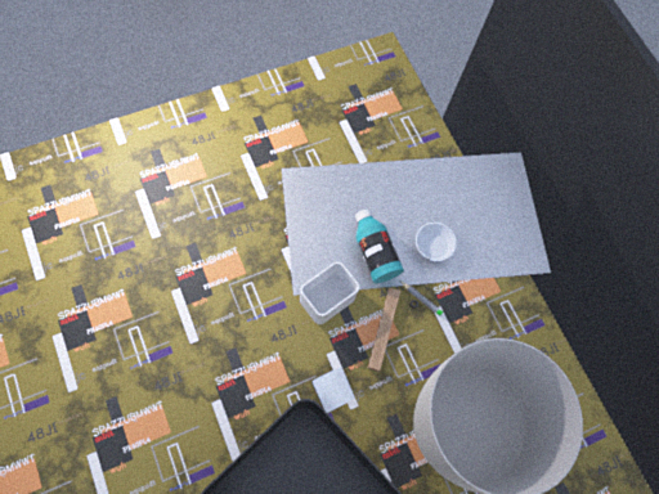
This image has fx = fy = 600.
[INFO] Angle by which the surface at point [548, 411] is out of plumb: 4 deg
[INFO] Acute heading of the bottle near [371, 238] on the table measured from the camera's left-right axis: 70 deg
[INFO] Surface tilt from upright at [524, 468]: 7 deg
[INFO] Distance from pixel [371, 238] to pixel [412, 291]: 121 mm
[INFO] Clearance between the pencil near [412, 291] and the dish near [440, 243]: 58 mm
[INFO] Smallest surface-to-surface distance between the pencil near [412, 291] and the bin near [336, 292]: 84 mm
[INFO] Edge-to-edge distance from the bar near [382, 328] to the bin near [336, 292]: 53 mm
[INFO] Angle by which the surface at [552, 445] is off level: 87 deg
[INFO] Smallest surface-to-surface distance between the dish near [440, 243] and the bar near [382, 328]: 78 mm
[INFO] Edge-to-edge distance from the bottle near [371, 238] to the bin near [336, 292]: 35 mm
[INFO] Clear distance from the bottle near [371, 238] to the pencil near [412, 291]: 8 mm
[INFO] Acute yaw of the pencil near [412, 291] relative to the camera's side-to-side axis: 40 deg
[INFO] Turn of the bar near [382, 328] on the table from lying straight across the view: 74 deg
